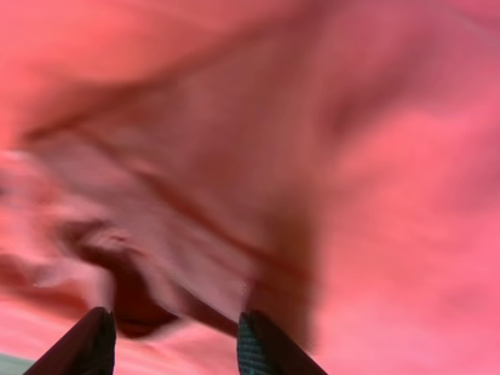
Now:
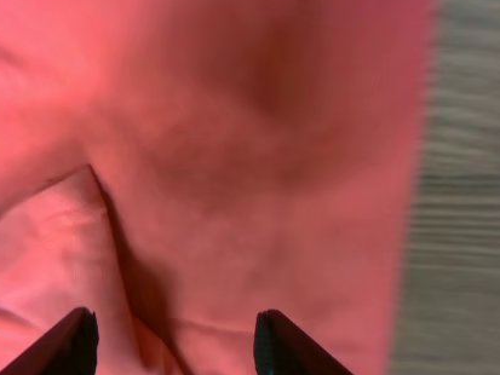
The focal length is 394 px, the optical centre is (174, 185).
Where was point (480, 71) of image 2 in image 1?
out of view
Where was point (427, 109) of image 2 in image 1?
out of view
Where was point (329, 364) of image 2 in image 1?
on the gripper
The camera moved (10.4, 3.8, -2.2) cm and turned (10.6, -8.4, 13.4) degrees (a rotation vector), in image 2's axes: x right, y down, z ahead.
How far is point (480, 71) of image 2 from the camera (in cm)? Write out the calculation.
In image 1: out of view, so can't triangulate
Depth ~ 13.9 cm
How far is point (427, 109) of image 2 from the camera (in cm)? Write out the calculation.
In image 1: out of view, so can't triangulate
Depth ~ 14.5 cm
